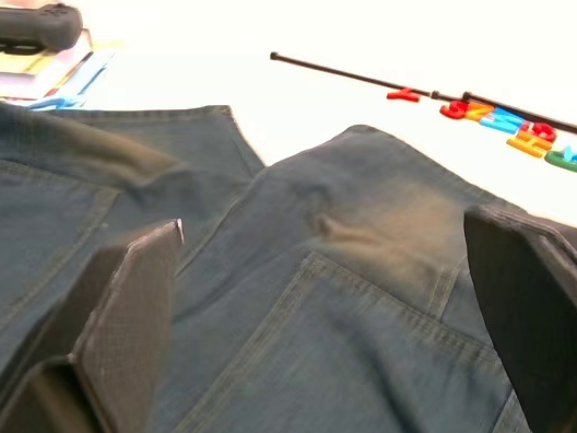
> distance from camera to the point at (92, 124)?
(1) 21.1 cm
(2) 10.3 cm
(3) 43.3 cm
3
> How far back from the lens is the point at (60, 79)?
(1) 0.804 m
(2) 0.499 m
2
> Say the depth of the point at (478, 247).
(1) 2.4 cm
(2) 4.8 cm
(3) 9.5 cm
3
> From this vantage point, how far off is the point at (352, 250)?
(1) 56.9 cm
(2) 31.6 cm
2
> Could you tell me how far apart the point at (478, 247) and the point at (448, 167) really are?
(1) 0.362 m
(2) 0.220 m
1
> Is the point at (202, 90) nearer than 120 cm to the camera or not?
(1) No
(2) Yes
2
